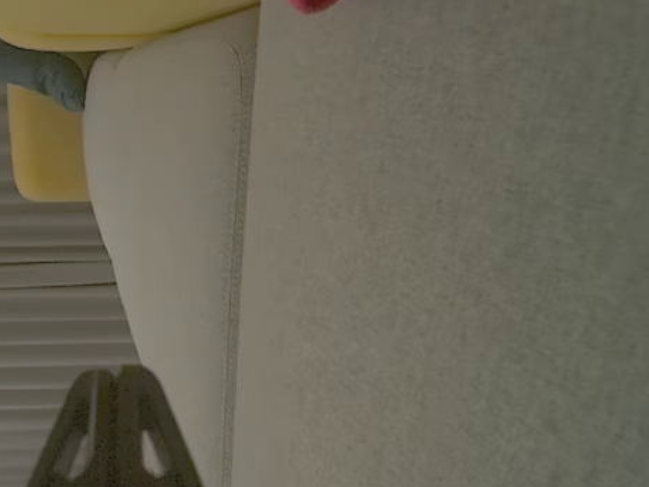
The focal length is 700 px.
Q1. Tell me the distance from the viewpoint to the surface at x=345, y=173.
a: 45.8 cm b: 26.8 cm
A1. b

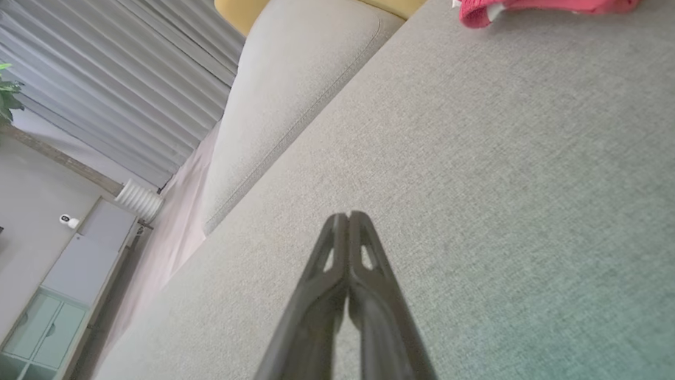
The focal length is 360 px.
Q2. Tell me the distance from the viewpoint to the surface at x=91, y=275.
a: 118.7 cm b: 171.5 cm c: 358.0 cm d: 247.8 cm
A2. d

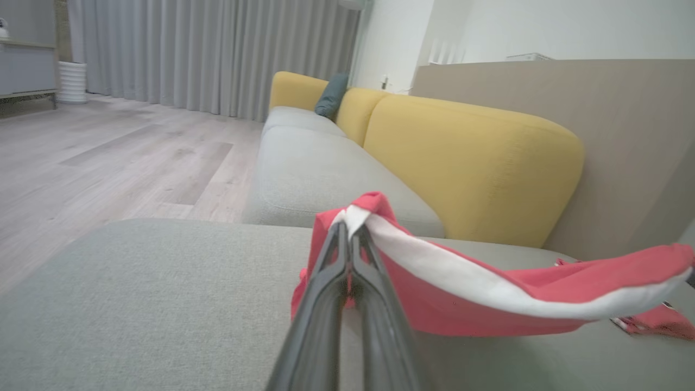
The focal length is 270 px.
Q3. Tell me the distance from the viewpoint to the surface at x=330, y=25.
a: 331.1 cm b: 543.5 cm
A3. a

